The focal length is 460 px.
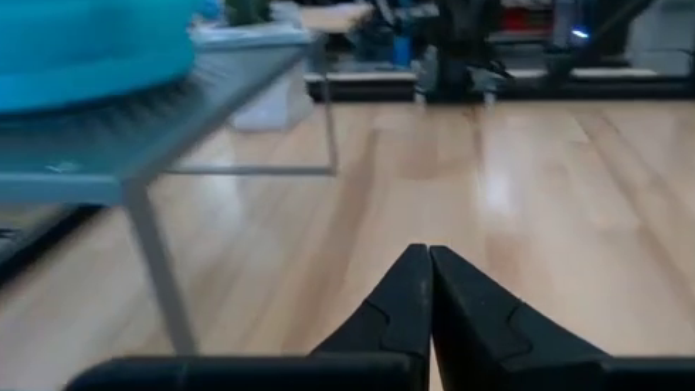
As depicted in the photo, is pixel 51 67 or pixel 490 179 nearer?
pixel 51 67

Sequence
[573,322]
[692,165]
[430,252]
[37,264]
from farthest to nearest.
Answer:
[692,165]
[37,264]
[573,322]
[430,252]

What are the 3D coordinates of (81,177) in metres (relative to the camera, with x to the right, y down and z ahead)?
(-0.101, -0.007, 0.185)

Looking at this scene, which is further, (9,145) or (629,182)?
(629,182)

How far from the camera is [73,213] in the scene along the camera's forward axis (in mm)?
461

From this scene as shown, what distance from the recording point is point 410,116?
0.662 m

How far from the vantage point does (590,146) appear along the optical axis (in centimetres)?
52.1

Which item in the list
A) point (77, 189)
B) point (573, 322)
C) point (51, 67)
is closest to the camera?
point (77, 189)

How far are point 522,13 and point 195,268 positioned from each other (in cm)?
42.6

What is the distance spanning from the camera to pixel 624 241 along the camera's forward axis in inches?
14.06

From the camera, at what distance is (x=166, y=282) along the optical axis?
8.21 inches

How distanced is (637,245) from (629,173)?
0.136 meters

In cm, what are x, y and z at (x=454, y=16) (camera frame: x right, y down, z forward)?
(11.4, -19.1, 47.6)

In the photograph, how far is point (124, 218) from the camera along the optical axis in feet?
1.549

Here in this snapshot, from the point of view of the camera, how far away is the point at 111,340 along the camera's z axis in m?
0.323

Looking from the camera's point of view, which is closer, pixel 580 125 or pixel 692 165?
pixel 692 165

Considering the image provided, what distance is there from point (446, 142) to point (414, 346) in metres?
0.525

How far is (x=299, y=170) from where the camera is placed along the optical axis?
0.530 metres

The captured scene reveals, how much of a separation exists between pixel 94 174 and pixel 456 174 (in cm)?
37.1

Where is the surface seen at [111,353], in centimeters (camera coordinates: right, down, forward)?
(-15.3, 10.3, 31.3)

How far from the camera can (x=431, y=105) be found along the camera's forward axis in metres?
0.699

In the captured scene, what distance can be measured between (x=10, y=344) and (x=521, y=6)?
545mm

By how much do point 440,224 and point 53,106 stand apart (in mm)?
292
